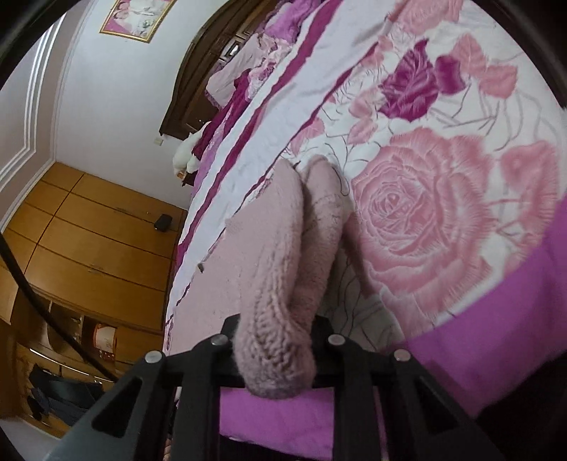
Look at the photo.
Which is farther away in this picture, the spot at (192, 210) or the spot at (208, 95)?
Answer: The spot at (208, 95)
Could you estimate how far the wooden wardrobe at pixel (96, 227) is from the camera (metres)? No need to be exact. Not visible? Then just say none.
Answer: 1.71 m
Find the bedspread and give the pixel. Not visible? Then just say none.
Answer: (425, 213)
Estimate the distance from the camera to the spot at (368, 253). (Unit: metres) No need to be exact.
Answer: 0.12 m
